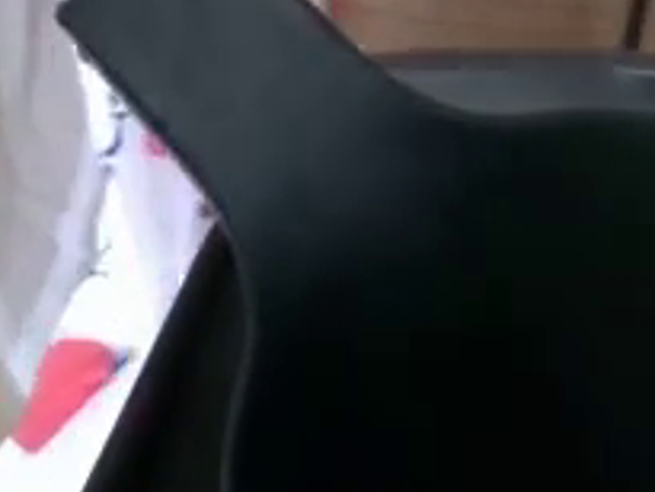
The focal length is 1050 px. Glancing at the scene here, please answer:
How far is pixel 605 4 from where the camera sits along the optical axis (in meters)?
0.303

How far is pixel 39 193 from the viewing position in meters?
0.345

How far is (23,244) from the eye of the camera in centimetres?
33.9

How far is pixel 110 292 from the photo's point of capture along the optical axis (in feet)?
0.728
